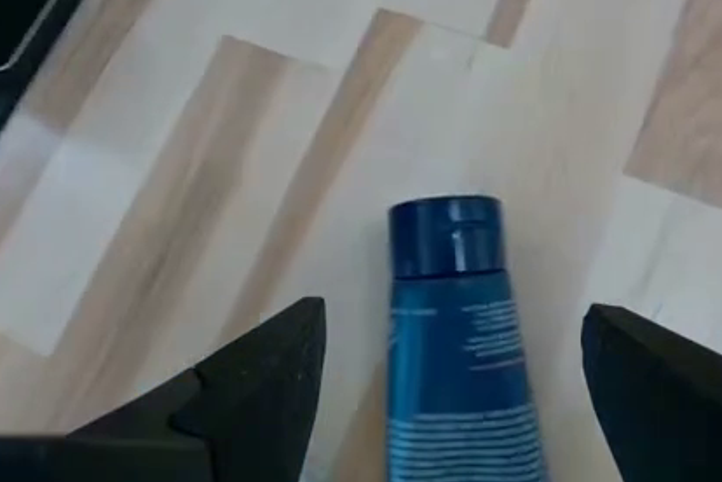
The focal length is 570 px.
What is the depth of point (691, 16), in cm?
16.9
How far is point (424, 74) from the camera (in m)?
0.172
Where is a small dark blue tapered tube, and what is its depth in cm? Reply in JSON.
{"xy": [456, 344], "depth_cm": 12.6}
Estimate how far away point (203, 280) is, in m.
0.161
